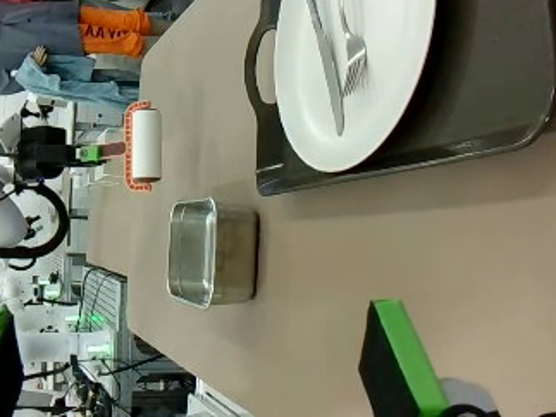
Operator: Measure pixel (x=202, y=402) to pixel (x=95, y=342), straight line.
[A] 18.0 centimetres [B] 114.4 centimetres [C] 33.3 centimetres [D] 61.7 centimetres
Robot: B
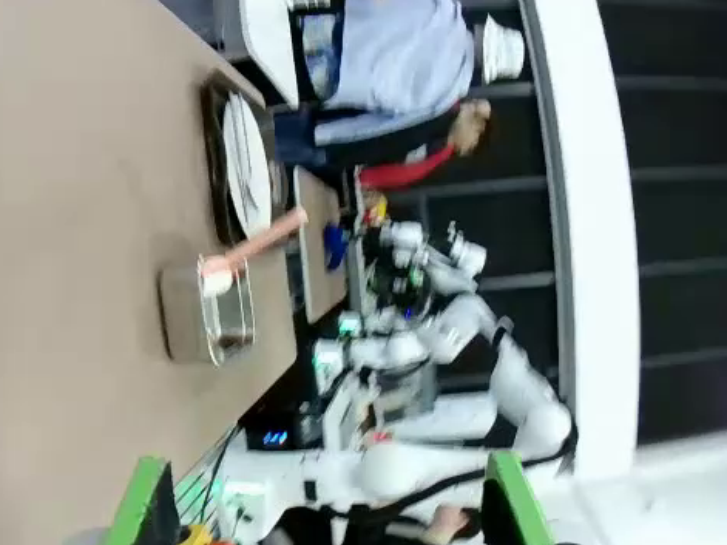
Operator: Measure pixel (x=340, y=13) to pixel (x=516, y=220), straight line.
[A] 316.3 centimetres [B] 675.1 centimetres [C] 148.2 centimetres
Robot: A
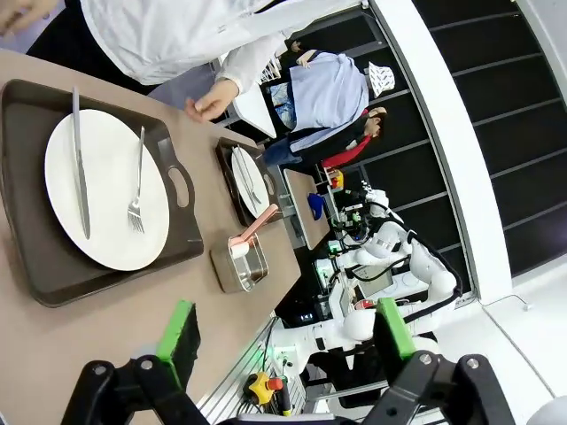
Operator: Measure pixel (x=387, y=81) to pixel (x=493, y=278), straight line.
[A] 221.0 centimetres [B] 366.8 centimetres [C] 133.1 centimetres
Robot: B
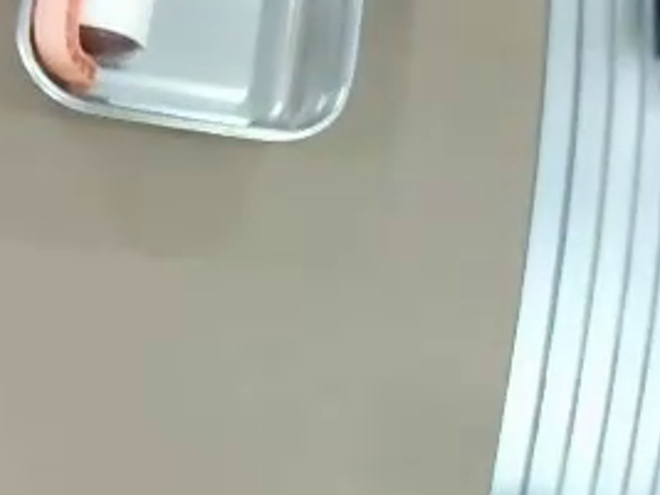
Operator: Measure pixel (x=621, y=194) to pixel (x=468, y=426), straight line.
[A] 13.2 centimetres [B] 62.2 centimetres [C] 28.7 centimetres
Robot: C
